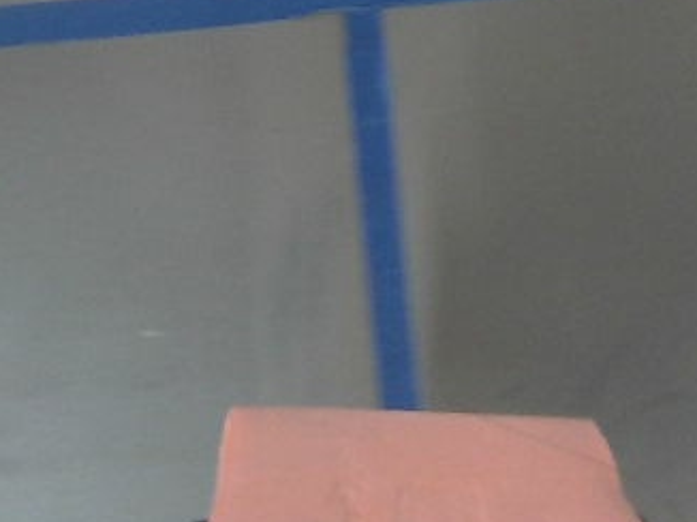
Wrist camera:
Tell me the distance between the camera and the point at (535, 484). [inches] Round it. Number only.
6
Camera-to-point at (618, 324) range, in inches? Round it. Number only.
9
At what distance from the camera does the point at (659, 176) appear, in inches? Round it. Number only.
9
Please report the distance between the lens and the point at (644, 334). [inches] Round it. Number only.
9
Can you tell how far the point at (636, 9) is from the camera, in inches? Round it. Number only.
9
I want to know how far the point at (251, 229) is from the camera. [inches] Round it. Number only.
10
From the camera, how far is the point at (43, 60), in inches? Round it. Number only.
10
